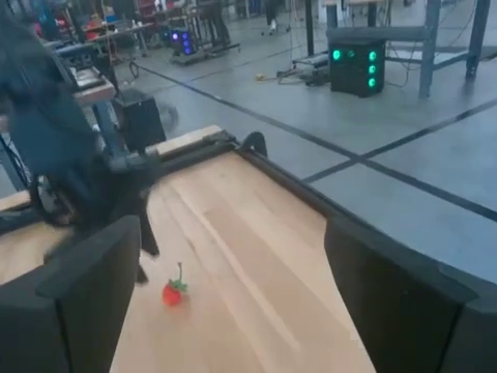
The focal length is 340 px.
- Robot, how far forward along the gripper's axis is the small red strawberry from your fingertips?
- 252 mm.
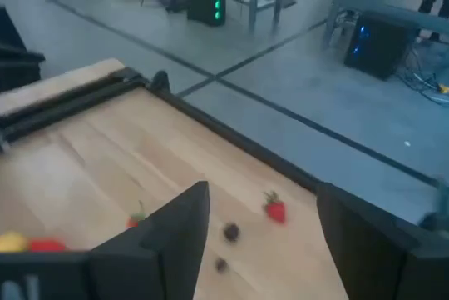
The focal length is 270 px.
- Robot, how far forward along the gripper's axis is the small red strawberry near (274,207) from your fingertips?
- 279 mm.
